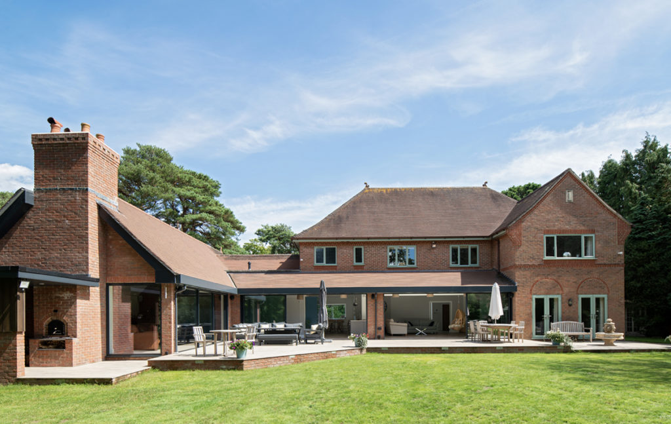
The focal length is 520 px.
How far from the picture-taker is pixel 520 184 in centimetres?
4616

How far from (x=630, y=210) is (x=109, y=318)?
1179 inches

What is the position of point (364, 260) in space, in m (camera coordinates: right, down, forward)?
(1.43, 2.43, 25.88)

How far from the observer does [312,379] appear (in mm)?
11969

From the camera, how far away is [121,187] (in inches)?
1667

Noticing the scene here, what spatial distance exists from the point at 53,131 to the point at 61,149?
70cm

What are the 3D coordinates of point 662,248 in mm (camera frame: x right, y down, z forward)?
(17011, 1911, 26922)

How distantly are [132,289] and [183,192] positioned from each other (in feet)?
87.4

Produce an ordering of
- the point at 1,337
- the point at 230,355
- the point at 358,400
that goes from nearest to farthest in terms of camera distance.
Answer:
1. the point at 358,400
2. the point at 1,337
3. the point at 230,355

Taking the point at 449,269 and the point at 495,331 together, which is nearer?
the point at 495,331

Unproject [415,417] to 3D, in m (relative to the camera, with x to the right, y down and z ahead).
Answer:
(1.33, 3.42, 8.62)

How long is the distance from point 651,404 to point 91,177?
1446cm

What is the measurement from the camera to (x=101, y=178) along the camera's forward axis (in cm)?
1554

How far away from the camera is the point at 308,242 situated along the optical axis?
85.4 feet

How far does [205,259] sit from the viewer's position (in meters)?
22.5

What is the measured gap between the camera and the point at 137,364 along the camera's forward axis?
14.0 meters

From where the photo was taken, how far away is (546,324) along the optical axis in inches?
858

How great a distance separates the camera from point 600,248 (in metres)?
22.0

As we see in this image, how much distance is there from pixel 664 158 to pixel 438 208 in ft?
62.9

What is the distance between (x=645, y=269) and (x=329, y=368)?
20954mm

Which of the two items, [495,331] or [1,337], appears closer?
[1,337]

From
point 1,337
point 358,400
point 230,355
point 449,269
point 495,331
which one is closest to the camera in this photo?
point 358,400

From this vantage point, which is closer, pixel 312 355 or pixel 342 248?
pixel 312 355
